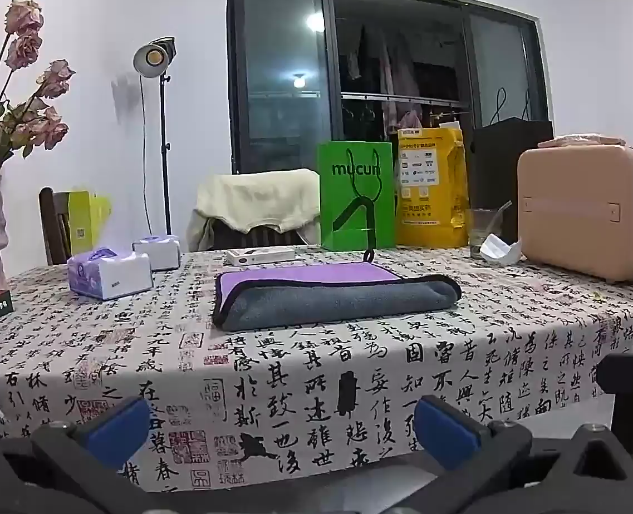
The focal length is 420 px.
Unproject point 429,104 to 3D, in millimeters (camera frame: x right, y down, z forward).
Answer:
(984, -1326, 3337)

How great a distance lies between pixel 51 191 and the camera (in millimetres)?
1051

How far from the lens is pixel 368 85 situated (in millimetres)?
3266

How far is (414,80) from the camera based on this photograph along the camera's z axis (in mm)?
3311

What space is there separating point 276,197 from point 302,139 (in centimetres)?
84.9

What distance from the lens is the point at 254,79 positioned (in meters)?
2.392

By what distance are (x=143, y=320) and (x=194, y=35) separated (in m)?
2.226

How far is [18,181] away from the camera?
908 millimetres

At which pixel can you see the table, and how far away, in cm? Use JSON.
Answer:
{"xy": [452, 349], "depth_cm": 37.9}

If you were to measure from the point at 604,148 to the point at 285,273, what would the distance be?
0.599 m

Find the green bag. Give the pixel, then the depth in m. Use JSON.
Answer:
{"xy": [358, 196], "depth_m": 1.002}

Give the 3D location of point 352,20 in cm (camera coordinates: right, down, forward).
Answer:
(33.8, -200.7, 311.4)

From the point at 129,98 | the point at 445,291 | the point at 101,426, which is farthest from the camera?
the point at 129,98

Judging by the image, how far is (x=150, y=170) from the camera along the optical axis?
2.000 m

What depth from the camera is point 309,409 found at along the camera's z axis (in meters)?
0.355

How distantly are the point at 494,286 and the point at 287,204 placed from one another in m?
1.328

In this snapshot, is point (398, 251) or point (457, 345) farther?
point (398, 251)

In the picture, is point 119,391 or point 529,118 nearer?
point 119,391

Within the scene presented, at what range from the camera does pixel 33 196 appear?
0.996 metres
